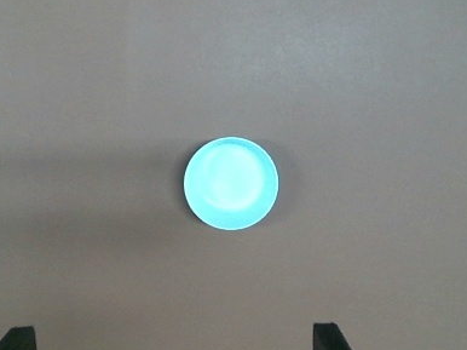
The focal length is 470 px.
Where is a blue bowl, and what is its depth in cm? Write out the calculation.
Pixel: (231, 177)
Opposite edges: (184, 183), (277, 183)
Span in the image = 277 - 184 = 93 px
Real span ≈ 12.2 cm
Distance from the camera = focal length · real span / span in the image = 470 · 12.2 / 93 = 61.7 cm
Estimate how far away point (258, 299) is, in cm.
66.6
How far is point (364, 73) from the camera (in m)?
0.61
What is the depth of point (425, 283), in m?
0.66
